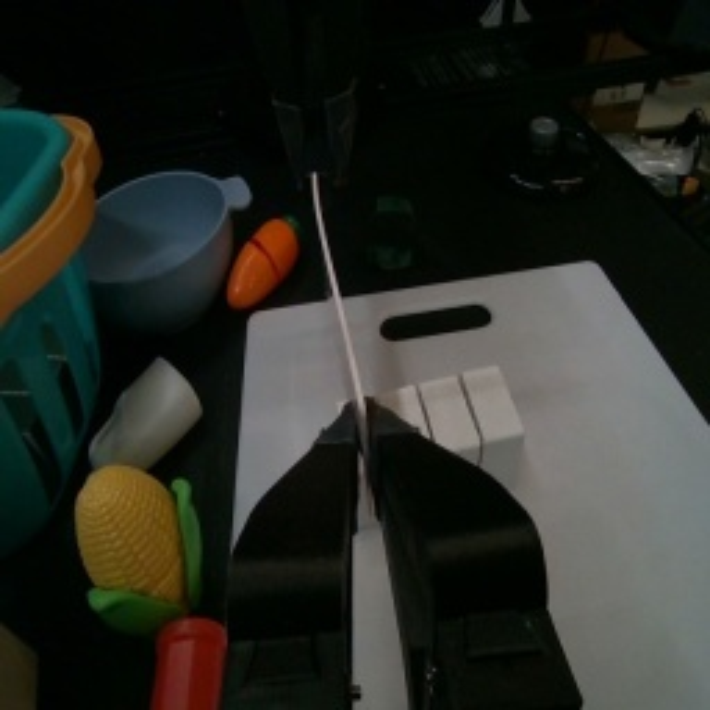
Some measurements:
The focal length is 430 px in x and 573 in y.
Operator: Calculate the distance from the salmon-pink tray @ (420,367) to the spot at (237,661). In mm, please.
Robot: This image doesn't seem to have a salmon-pink tray in it.
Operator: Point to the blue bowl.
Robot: (165,237)
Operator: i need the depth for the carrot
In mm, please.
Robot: Its depth is about 403 mm.
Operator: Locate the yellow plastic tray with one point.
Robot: I can't answer that: there isn't a yellow plastic tray in the photo.
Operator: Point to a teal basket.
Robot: (34,253)
